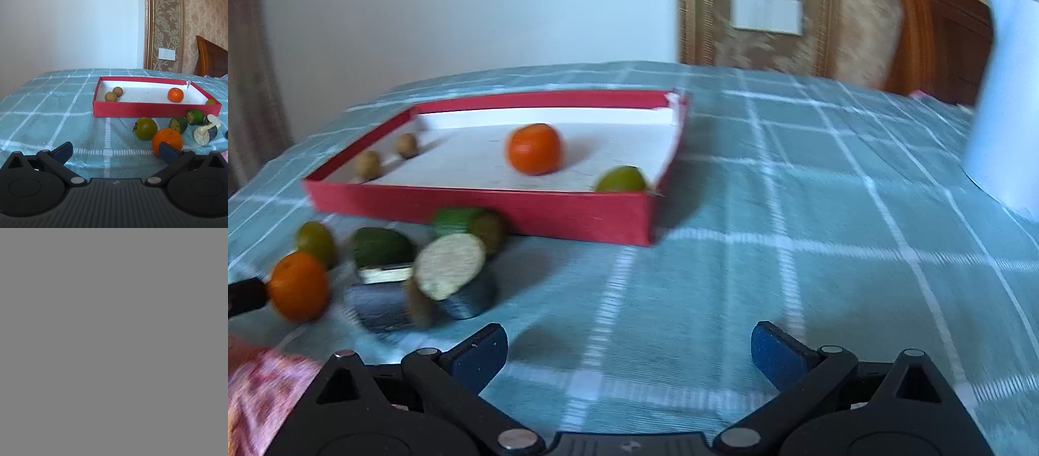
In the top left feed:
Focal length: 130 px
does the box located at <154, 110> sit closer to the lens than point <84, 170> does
no
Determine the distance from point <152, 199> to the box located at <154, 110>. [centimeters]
21.5 centimeters
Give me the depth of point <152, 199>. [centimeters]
4.7 centimeters
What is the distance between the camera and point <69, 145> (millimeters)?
129 millimeters
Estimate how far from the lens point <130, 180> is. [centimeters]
6.2 centimeters
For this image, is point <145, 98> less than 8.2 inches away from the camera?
no
